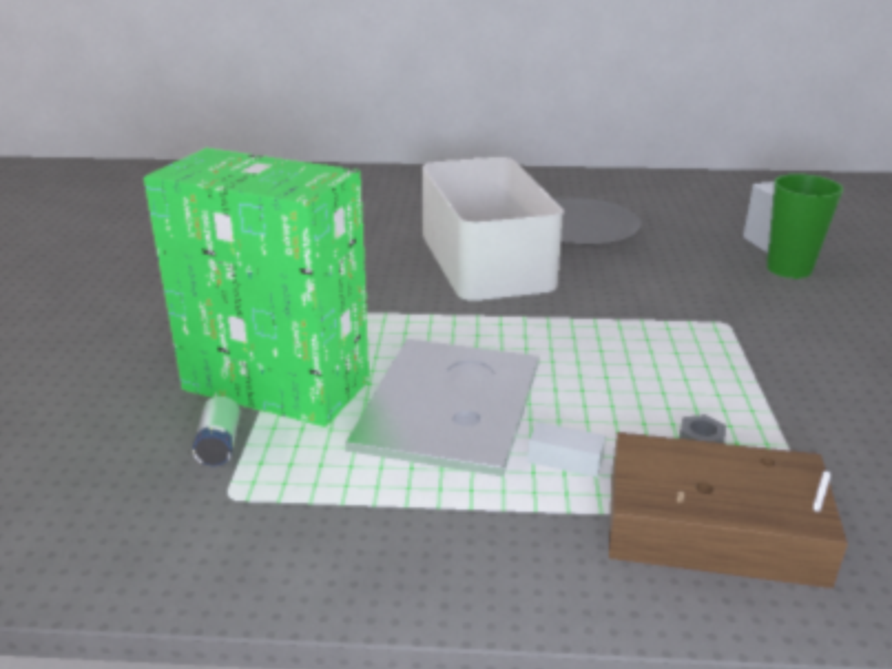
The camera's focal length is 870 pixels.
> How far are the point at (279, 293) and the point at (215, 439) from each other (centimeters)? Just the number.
14
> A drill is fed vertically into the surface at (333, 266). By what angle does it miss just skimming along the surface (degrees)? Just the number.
0
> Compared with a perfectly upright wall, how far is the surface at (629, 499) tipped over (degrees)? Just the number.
90
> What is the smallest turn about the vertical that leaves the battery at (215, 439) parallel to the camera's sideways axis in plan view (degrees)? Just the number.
85
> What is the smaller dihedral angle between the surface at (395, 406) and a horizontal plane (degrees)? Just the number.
0
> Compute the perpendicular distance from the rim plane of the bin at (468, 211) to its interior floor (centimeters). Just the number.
9
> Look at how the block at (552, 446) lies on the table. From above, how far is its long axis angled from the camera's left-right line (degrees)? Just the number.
19
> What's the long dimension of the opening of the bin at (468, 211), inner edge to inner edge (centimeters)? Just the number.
21
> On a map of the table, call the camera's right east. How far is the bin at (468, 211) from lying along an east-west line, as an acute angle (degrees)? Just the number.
76
